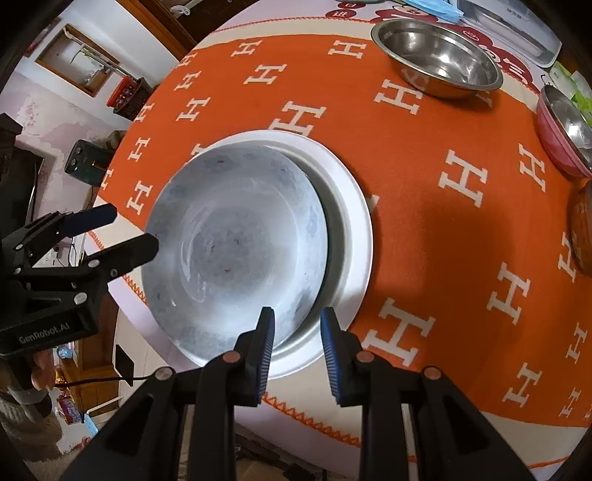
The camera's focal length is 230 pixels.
range to the patterned plate at (233, 241) (centimetres): 18.8
nearest pick (pixel (303, 157), pixel (322, 275)): pixel (322, 275)
the white plate at (352, 229) z distance from camera (centimetres): 15.9
pixel (334, 202) z-depth (centimetres): 16.7
pixel (350, 187) depth from viewpoint (centimetres): 16.2
pixel (367, 346) distance to camera (centimetres): 16.2
